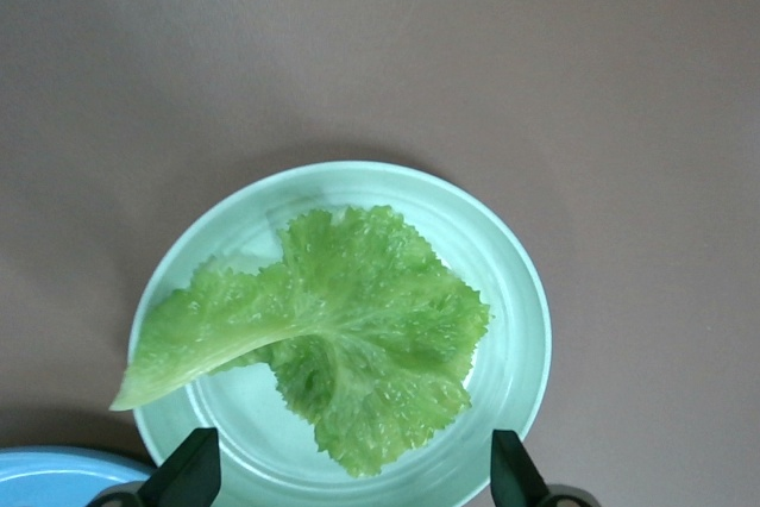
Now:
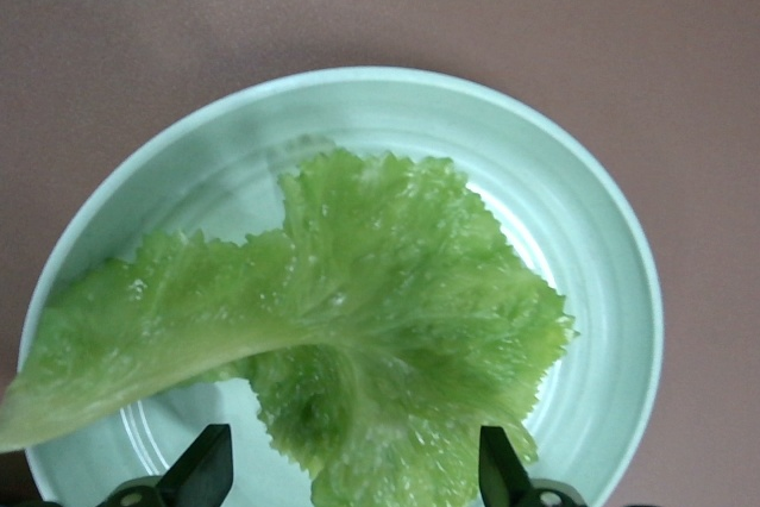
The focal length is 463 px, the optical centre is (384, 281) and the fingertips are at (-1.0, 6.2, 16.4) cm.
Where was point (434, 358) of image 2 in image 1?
[392, 340]
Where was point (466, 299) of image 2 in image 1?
[407, 298]
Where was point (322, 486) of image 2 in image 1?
[321, 429]
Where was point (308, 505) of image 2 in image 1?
[314, 445]
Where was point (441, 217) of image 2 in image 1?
[388, 244]
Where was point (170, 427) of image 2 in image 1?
[218, 398]
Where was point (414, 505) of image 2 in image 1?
[388, 443]
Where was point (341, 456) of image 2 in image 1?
[331, 407]
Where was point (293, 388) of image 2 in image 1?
[298, 367]
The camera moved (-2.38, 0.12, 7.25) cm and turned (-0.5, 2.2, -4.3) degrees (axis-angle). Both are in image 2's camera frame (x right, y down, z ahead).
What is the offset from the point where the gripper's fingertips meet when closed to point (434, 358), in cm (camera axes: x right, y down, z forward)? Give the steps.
Same point in image 1: (392, 340)
Lens distortion: small
With the camera's turn undone = (392, 340) rotated by (0.5, -2.2, 4.3) degrees = (370, 336)
Disparity in x = 370 - 434 = -64 px
Pixels from centre = 370 - 384 = -14 px
Depth = (focal length · move right - pixels from centre · move ahead) / disparity = (463 · (-2.38) - (-14) · 7.25) / (-64) = (-1101.94 - (-101.5)) / (-64) = -1000.44 / (-64) = 15.6 cm
Right of the camera = (x - centre x) · depth / focal length = (434 - 384) · 15.6 / 463 = 1.7 cm
Down from the camera = (y - centre y) · depth / focal length = (358 - 281) · 15.6 / 463 = 2.6 cm
From the fingertips = (right, down, depth) - fingertips = (1.7, 2.6, 15.6) - (-1.0, 6.2, 16.4) = (2.7, -3.6, -0.8) cm
Would the fingertips close on that exact spot? no
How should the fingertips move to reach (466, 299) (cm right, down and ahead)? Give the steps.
Same point in image 1: (407, 298)
Lens distortion: small
With the camera's turn undone = (407, 298) rotated by (0.5, -2.2, 4.3) degrees = (388, 295)
Disparity in x = 388 - 466 = -78 px
Pixels from centre = 388 - 384 = 4 px
Depth = (focal length · move right - pixels from centre · move ahead) / disparity = (463 · (-2.38) - 4 · 7.25) / (-78) = (-1101.94 - 29) / (-78) = -1130.94 / (-78) = 14.5 cm
Right of the camera = (x - centre x) · depth / focal length = (466 - 384) · 14.5 / 463 = 2.6 cm
Down from the camera = (y - centre y) · depth / focal length = (299 - 281) · 14.5 / 463 = 0.6 cm
From the fingertips = (right, down, depth) - fingertips = (2.6, 0.6, 14.5) - (-1.0, 6.2, 16.4) = (3.6, -5.6, -1.9) cm
Would the fingertips close on that exact spot? no
